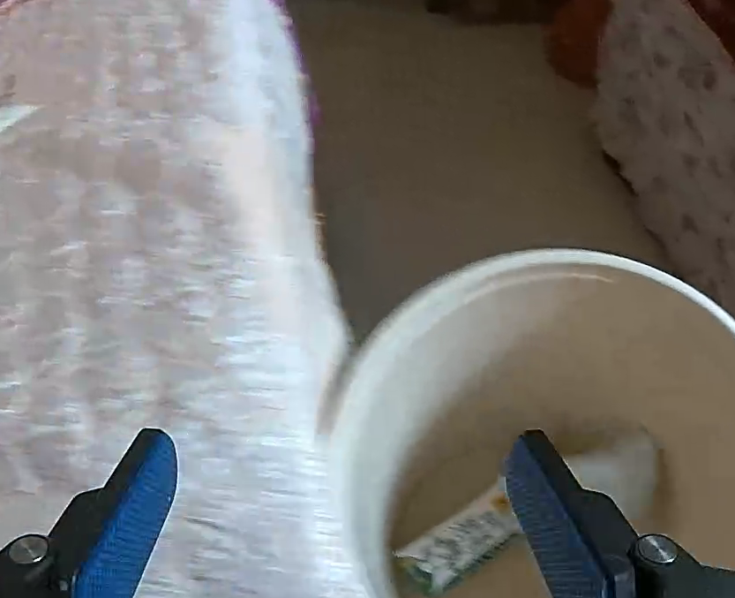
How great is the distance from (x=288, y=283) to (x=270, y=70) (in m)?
0.196

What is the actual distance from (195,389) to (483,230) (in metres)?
0.696

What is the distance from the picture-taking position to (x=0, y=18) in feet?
1.545

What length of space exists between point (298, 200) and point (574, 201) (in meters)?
0.689

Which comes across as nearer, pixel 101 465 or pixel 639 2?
pixel 101 465

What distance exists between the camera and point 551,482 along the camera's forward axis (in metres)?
0.091

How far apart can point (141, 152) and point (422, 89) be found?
89.7cm

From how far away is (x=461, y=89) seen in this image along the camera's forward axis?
104.6cm

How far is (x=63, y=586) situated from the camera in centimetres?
6.1

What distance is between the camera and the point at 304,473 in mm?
164

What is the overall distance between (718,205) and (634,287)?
15.33 inches

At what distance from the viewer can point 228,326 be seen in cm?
19.2

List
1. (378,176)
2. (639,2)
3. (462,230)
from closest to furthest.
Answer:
(639,2) < (462,230) < (378,176)

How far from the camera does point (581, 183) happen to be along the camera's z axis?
86.1cm

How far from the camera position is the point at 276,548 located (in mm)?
145

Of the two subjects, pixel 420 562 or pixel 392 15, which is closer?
pixel 420 562

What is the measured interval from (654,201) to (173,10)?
693 mm

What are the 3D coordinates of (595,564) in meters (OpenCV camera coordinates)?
(0.035, 0.040, 0.070)

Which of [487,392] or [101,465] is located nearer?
[101,465]

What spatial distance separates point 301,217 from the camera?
26.3 centimetres

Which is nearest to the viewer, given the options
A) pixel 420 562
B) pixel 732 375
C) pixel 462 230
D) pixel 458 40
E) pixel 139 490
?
pixel 139 490

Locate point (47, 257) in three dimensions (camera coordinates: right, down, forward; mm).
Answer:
(-148, -19, 221)

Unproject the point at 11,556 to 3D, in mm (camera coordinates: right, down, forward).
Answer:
(-54, 40, 63)
